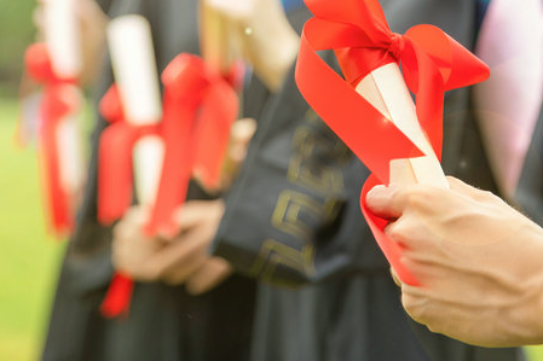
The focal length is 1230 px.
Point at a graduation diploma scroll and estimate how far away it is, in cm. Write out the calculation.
Position in the image: (130, 137)
Opposite edges: (115, 315), (137, 16)
Apparent size = sqrt((137 - 115)^2 + (315 - 16)^2) = 300 px
Real size ≈ 25.7 cm
Distance = focal length * real size / apparent size = 1230 * 25.7 / 300 = 105.4 cm
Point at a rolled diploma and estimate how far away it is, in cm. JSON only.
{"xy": [69, 71], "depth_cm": 122.1}
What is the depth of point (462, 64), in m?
0.640
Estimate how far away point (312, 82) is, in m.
0.627
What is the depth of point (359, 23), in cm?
63.0
